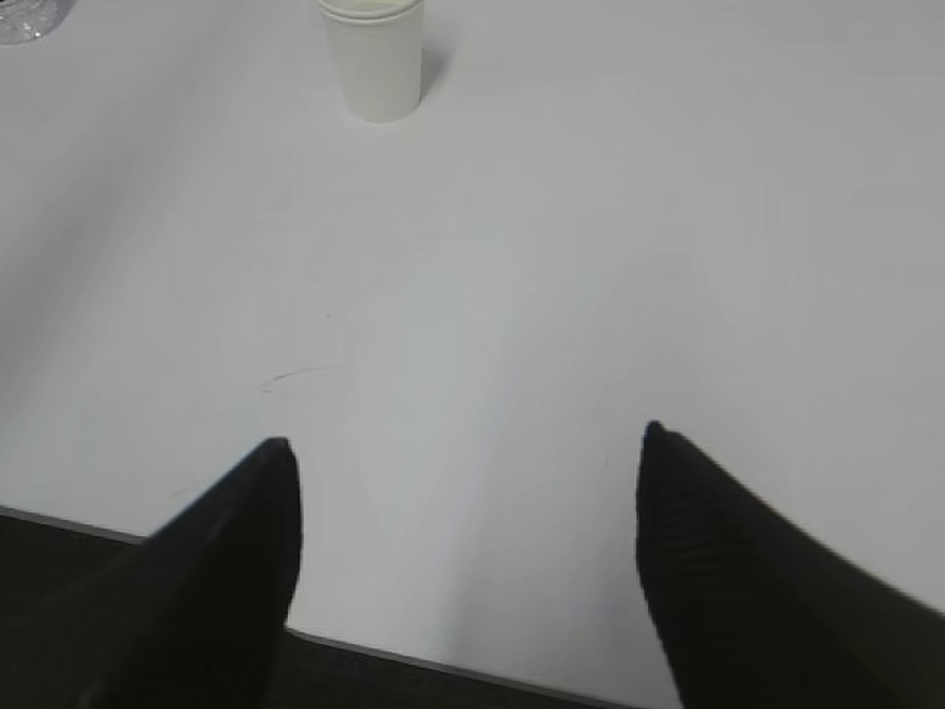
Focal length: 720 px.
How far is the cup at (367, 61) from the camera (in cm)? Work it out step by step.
Physical size ~ 5.8 cm
Edge pixels: (335, 61), (421, 61)
Size in pixels = 421 - 335 = 86 px
Distance = focal length * physical size / size in pixels = 720 * 5.8 / 86 = 48.6 cm
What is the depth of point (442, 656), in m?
0.31
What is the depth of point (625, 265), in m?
0.44
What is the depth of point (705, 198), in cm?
47.1
